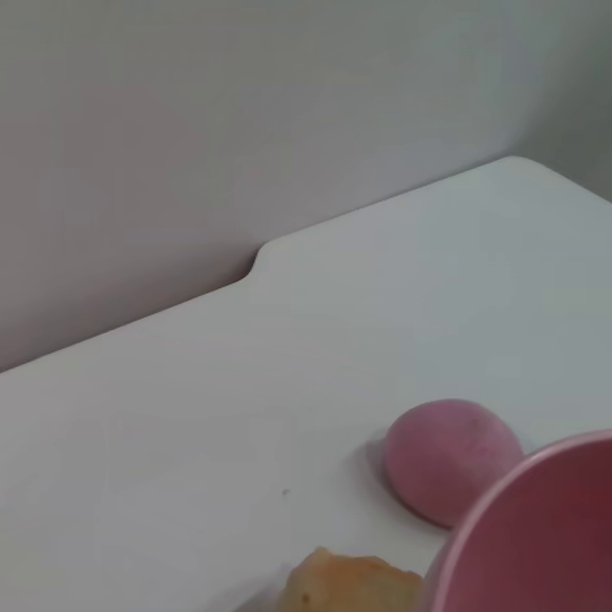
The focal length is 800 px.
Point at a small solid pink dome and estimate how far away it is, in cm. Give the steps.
Location: (450, 448)
Opposite edges: (400, 497), (489, 410)
Apparent size = sqrt((489 - 400)^2 + (497 - 410)^2) = 124 px
Actual size: about 6.0 cm
Depth = focal length * actual size / apparent size = 800 * 6.0 / 124 = 38.7 cm
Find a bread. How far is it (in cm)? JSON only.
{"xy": [333, 592], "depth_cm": 29.4}
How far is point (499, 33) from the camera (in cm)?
61.9
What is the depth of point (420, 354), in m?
0.49
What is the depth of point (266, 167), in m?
0.51
